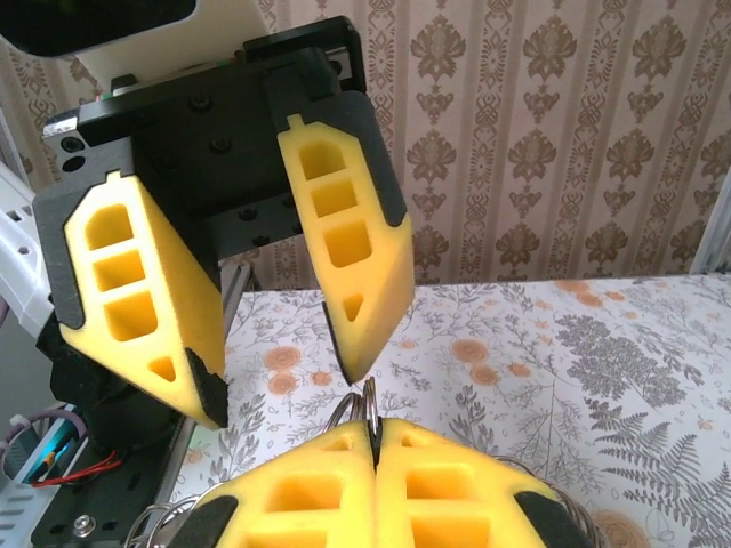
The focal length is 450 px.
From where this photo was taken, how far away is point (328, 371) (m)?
Roughly 0.460m.
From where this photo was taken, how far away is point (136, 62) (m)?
Roughly 0.125m.
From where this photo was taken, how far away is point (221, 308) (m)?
Roughly 0.145m.
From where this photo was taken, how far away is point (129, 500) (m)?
Roughly 0.323m.
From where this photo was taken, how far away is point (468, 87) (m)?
Roughly 0.573m.
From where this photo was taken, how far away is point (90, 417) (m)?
Roughly 0.338m.
